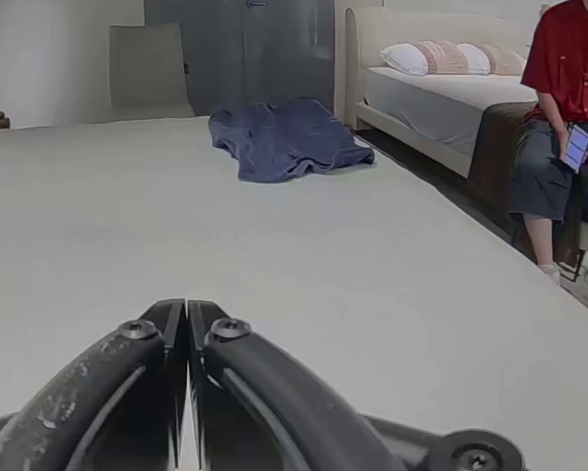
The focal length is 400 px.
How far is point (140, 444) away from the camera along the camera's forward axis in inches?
3.11

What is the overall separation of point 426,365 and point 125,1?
9.107 ft

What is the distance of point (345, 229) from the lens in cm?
64.0

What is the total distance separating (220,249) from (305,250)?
0.121m

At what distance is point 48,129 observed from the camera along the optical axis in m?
1.092

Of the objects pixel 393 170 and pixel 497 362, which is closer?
pixel 497 362

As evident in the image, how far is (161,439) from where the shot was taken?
0.089 m

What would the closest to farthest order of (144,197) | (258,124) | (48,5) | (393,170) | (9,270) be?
(9,270), (144,197), (393,170), (258,124), (48,5)

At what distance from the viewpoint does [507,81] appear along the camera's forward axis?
92.95 inches

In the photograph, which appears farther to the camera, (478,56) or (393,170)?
(478,56)

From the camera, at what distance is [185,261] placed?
1.757 feet

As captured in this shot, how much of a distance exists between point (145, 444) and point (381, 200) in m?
0.695

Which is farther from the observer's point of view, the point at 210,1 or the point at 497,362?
the point at 210,1

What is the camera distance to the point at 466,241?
0.620 metres

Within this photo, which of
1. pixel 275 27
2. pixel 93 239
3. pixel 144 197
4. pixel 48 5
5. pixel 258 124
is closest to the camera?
pixel 93 239

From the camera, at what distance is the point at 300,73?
113.43 inches

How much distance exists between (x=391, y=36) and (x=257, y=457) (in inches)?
122.11

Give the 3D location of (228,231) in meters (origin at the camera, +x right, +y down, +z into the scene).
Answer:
(-0.100, -0.005, 0.612)

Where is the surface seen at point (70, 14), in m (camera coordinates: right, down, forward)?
(-1.480, -1.474, 2.096)

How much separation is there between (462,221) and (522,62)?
2980 mm

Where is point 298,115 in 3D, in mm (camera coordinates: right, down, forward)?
(21, -338, 1111)

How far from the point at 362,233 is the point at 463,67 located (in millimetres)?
2506

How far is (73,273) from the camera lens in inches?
18.86
